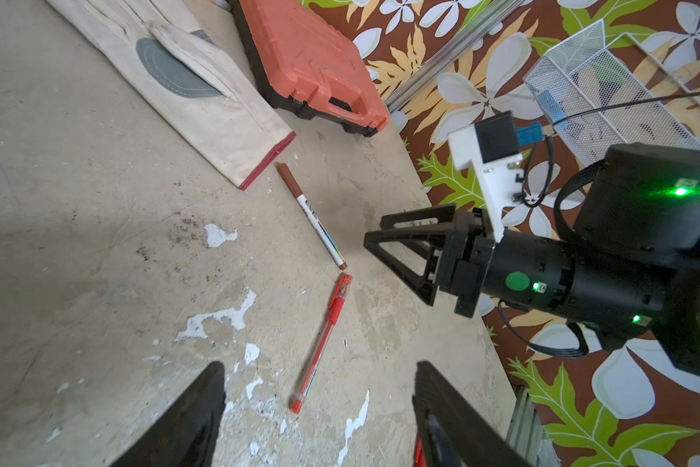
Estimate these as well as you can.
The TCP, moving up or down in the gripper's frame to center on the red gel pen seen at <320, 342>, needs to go 12 cm down.
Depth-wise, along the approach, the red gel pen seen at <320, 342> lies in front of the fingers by 12 cm.
